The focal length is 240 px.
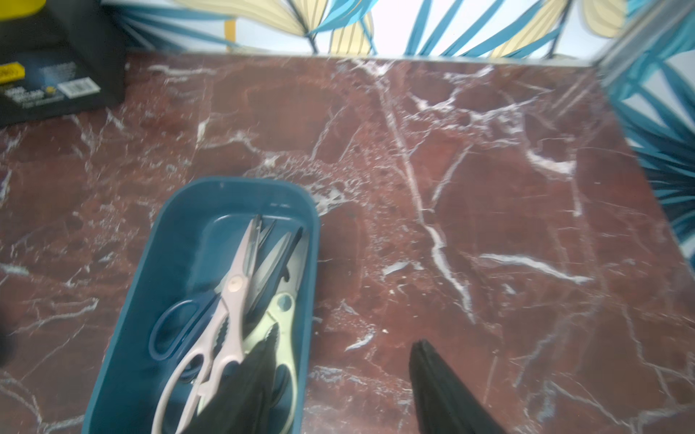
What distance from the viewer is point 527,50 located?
1.460ft

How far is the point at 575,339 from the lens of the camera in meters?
0.267

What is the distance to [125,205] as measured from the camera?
0.323 meters

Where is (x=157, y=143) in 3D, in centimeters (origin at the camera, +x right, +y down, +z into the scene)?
(-27.2, -9.7, 36.0)

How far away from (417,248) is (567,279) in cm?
17.8

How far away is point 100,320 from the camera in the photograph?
0.892 ft

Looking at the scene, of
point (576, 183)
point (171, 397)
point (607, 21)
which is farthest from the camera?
point (607, 21)

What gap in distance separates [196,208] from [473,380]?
34.7 cm

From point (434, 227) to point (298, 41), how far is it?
15.39 inches

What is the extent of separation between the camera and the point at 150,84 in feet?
1.324

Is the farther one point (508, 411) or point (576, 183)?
point (576, 183)

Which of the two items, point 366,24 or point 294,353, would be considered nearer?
point 294,353

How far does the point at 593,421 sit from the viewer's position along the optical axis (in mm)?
240

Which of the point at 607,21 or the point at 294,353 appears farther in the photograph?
the point at 607,21

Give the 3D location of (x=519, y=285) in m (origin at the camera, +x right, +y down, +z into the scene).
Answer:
(0.210, 0.079, 0.288)

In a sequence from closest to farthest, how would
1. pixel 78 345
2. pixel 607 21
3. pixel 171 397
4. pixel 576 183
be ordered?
pixel 171 397
pixel 78 345
pixel 576 183
pixel 607 21

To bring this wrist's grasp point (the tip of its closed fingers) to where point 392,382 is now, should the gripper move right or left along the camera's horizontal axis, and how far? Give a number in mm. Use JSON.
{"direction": "right", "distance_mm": 52}

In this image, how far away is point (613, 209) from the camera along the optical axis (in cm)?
32.4

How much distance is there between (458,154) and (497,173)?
0.188 feet

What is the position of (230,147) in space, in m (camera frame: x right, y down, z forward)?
(-0.164, -0.092, 0.359)

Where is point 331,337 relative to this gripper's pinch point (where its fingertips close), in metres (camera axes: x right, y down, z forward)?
(-0.012, 0.076, 0.171)

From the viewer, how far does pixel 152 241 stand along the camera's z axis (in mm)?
236

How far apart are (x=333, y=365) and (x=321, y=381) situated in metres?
0.018

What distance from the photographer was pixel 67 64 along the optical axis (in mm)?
318

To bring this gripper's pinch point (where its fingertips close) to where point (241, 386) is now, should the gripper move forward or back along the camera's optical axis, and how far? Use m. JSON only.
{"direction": "back", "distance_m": 0.026}

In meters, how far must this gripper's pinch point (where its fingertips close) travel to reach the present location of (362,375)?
0.192

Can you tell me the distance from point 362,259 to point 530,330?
0.650ft
